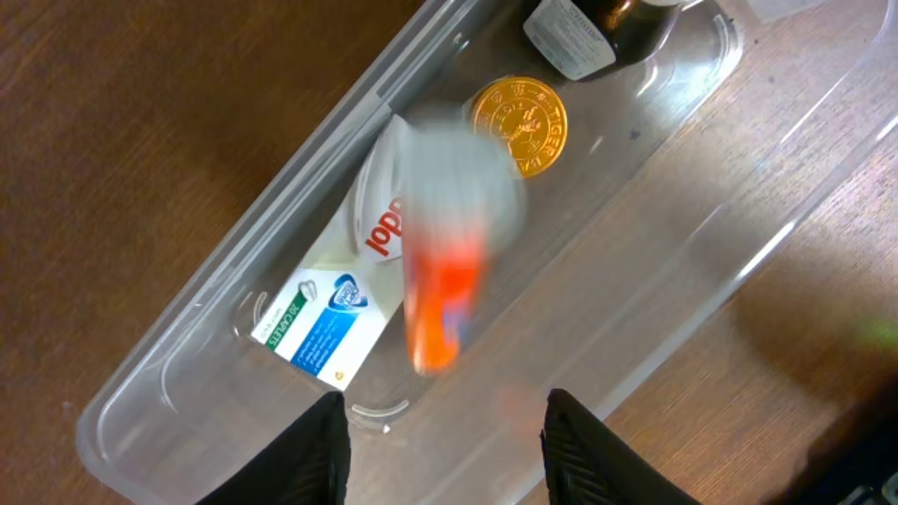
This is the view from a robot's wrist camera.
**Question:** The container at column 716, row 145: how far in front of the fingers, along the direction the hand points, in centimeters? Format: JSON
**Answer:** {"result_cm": 17.6}

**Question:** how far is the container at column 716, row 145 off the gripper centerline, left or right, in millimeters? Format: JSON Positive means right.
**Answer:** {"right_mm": 145}

